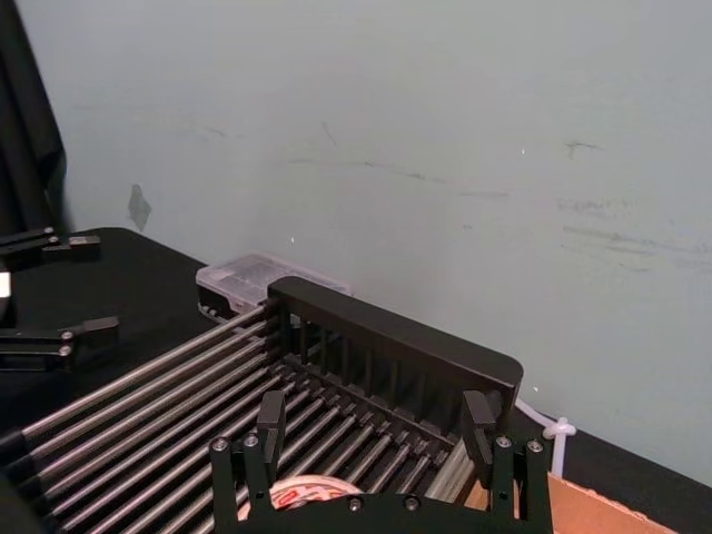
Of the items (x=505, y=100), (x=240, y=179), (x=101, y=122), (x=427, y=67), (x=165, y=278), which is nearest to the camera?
(x=505, y=100)

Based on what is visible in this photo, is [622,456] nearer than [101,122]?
Yes

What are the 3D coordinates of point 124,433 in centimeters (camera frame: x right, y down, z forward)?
(-16.1, 11.0, 29.8)

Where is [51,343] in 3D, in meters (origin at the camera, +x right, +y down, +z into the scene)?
(-0.170, 0.039, 0.240)

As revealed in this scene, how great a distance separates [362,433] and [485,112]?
0.850 feet

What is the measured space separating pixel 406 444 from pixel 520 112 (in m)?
0.255

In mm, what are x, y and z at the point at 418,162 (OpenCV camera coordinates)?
(52, -96, 380)

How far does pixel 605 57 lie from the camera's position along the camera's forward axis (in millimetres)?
277

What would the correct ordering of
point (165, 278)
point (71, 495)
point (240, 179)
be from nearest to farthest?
point (71, 495)
point (240, 179)
point (165, 278)

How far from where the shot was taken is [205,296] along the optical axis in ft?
1.566

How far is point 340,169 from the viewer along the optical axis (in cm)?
43.4

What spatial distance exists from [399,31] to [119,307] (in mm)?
418

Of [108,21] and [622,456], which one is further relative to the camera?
[108,21]

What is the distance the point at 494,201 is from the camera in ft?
1.149

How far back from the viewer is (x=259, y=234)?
1.779 ft

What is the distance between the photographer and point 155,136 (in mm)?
619

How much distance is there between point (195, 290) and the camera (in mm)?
549

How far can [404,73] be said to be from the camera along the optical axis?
363mm

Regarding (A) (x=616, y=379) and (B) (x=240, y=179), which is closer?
(A) (x=616, y=379)

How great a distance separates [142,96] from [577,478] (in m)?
0.675

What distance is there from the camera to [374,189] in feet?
1.369

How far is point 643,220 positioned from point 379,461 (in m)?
0.246

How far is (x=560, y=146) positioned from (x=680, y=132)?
69 mm
